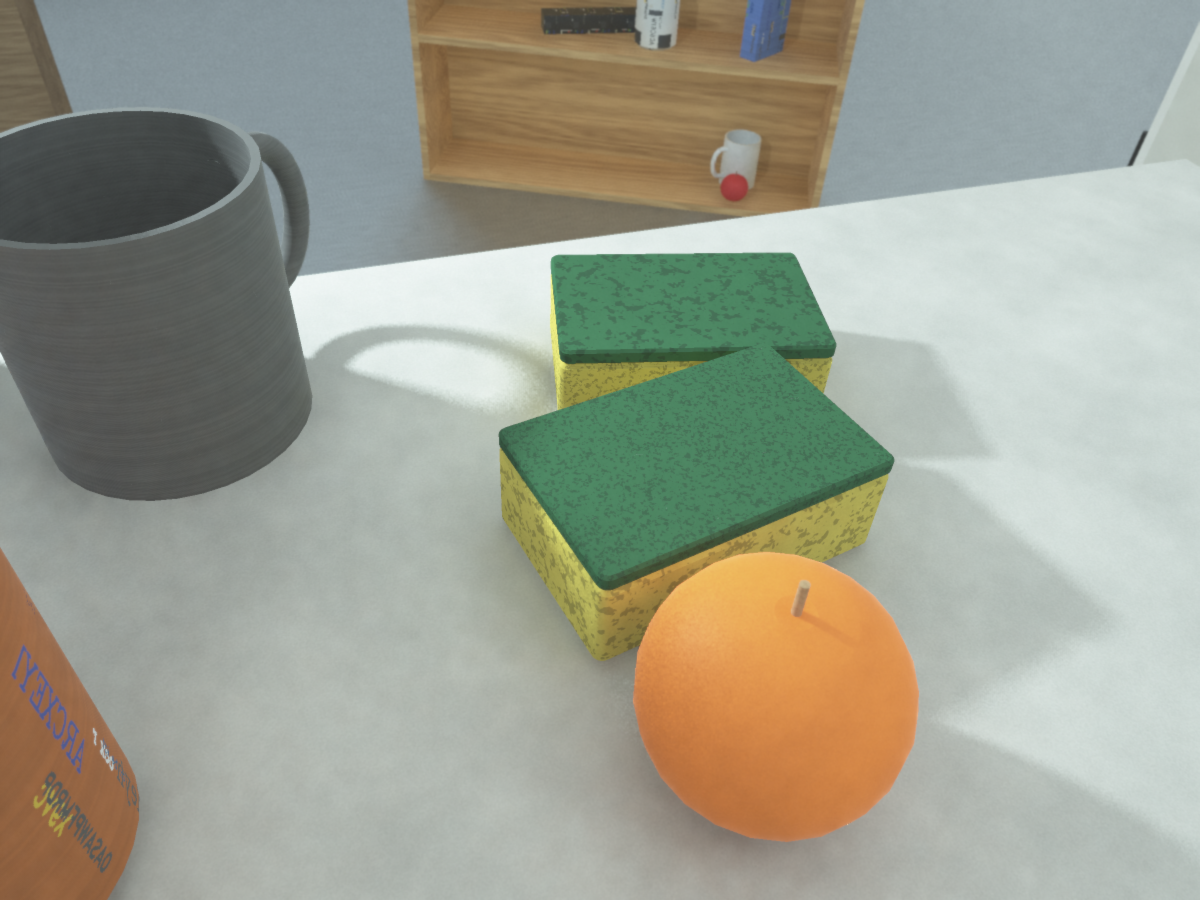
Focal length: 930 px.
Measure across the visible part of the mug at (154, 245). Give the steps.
Real size ≈ 13.2 cm
Endpoints: (153, 107), (157, 500)
Size in pixels = sqrt((157 - 153)^2 + (500 - 107)^2) = 393 px
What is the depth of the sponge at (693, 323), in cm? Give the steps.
Real size ≈ 10.2 cm
Endpoints: (551, 332), (823, 316)
Size in pixels = sqrt((823 - 551)^2 + (332 - 316)^2) = 272 px
Depth = focal length * real size / size in pixels = 930 * 10.2 / 272 = 34.9 cm
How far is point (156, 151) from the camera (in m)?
0.321
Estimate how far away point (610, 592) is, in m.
0.251
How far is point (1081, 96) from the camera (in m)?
2.626
